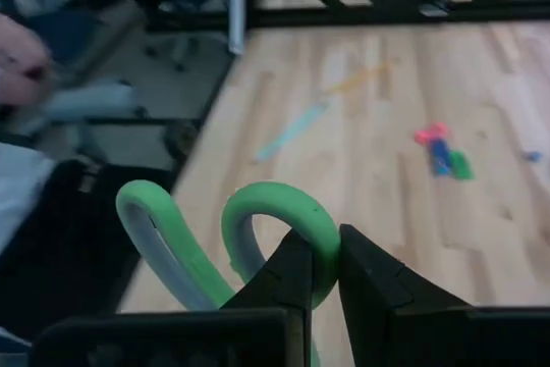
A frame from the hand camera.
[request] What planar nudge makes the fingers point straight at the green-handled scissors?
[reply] 0.063m left, then 0.012m down
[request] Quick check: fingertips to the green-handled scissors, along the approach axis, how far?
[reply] 0.013m
